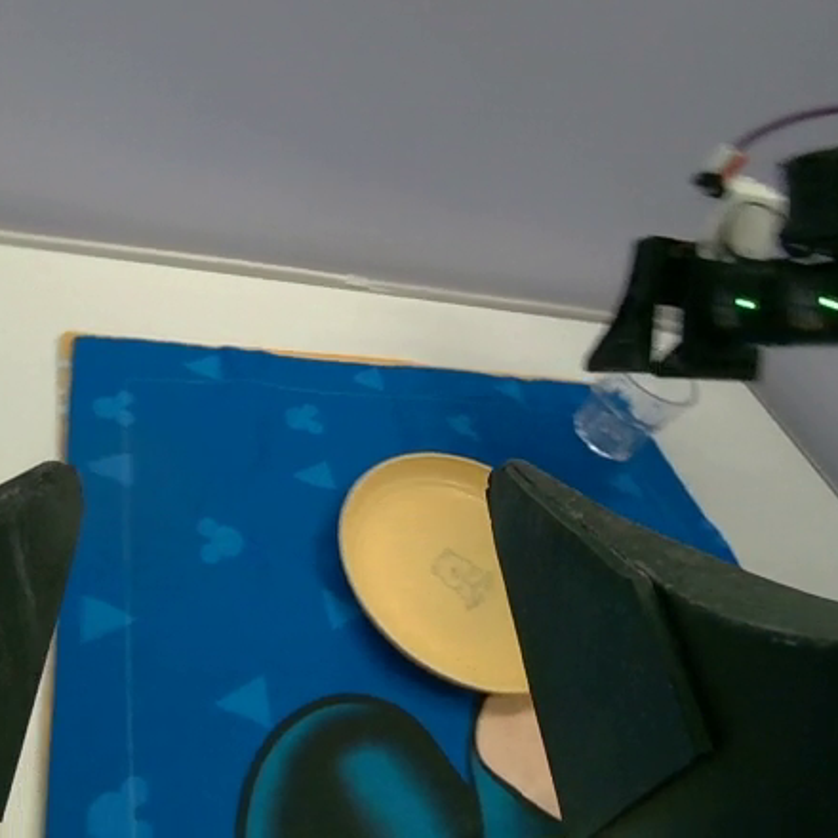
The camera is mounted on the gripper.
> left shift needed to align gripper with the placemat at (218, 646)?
Yes
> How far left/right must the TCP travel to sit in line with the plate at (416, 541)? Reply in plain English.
It's 8 cm to the right.
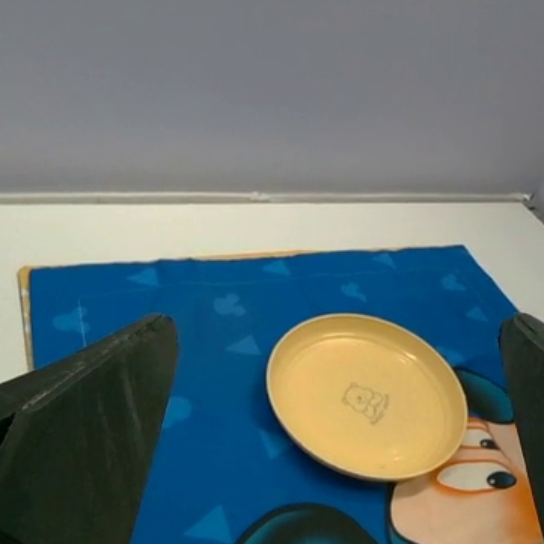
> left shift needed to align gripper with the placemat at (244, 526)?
Yes
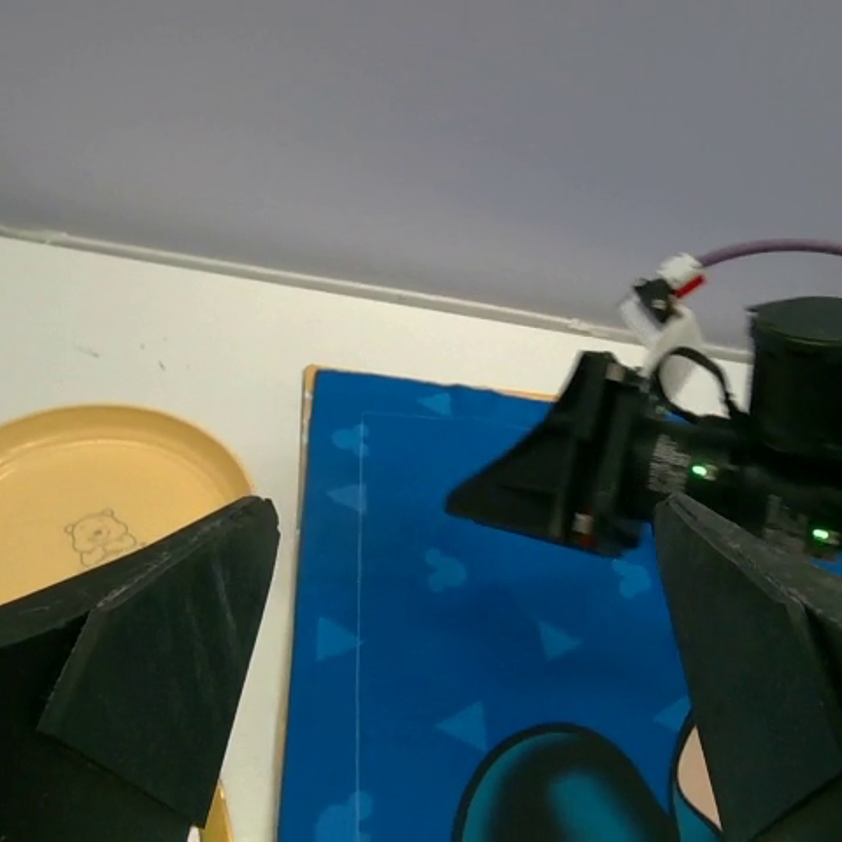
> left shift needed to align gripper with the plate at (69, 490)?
Yes
